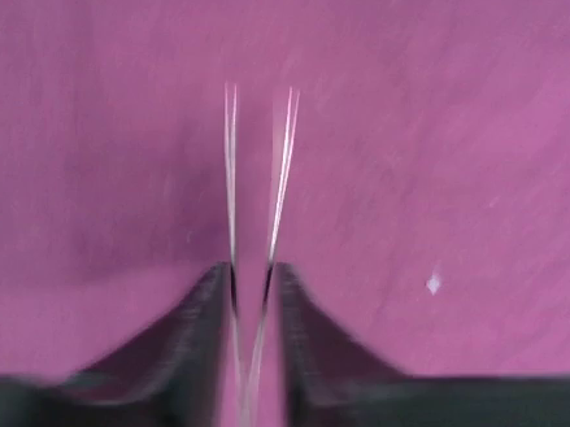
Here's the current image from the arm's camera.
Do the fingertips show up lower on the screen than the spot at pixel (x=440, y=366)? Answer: No.
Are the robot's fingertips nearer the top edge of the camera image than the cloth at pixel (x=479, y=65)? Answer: No.
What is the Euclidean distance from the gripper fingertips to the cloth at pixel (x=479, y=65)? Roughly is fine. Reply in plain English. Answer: The Euclidean distance from the gripper fingertips to the cloth at pixel (x=479, y=65) is 102 millimetres.
